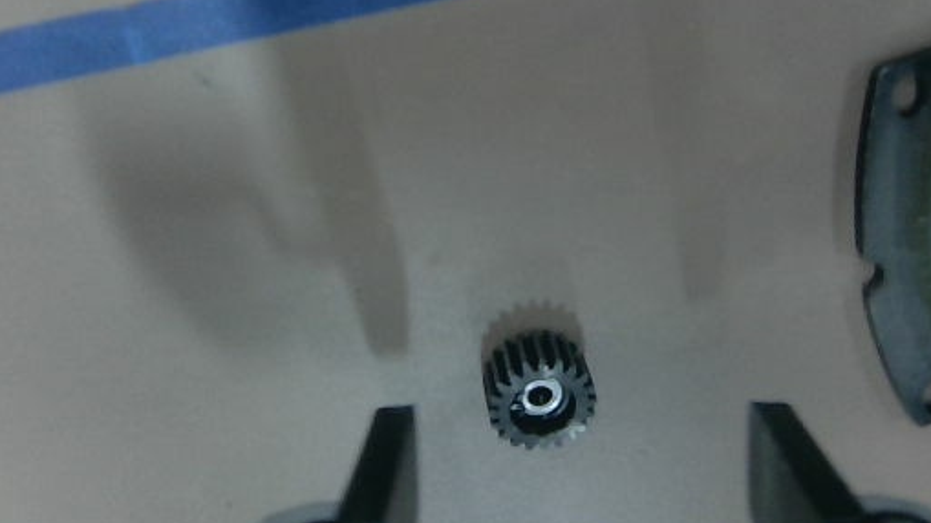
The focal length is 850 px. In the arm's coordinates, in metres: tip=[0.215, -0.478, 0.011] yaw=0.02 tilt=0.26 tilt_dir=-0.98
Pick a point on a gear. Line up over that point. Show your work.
Gear: pixel (540, 390)
Going straight down, the gripper lands at: (571, 416)
Offset right in the picture ≈ -0.006 m
Offset up in the picture ≈ 0.004 m
Picture right, in the arm's axes = (cos(yaw), sin(yaw)) = (cos(0.02), sin(0.02)) = (1.000, 0.020)
Picture up, in the arm's axes = (-sin(yaw), cos(yaw)) = (-0.020, 1.000)
Move = offset right × picture right + offset up × picture up = -0.006 × (1.000, 0.020) + 0.004 × (-0.020, 1.000) = (-0.006, 0.004) m
Goal = tip + move = (0.215, -0.478) + (-0.006, 0.004) = (0.209, -0.474) m
Distance to move = √((-0.006)² + 0.004²) = 0.007 m
Lined up before moving (within 0.02 m)? 0.007 < 0.02, so yes
